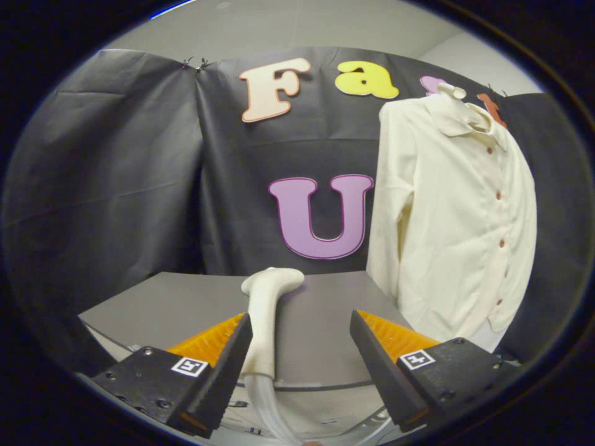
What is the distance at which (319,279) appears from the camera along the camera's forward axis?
39.9cm

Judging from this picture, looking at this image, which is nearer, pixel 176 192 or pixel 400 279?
pixel 400 279

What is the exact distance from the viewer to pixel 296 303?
0.996ft

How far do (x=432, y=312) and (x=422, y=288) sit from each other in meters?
0.072

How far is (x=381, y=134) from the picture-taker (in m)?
0.336

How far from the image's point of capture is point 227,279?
1.389 ft

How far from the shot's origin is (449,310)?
28.4 centimetres

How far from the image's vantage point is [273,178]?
0.640 metres

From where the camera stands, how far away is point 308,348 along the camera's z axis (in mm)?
191

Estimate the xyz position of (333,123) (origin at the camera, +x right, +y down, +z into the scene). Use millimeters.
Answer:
(117, -386, 601)

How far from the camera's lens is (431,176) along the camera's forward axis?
287 millimetres

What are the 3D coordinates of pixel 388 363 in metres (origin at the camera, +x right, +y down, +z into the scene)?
(0.041, 0.073, 0.064)

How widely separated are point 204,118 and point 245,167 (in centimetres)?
29.1

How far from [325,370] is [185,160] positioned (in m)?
0.704

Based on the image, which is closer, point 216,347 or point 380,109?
point 216,347

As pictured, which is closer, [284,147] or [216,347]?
[216,347]

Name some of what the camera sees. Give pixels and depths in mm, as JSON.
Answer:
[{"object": "grey table", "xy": [322, 310], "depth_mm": 281}, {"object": "black cloth wall", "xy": [136, 173], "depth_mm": 470}, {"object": "cream shirt", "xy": [452, 210], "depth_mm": 283}]

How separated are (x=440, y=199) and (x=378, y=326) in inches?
11.51
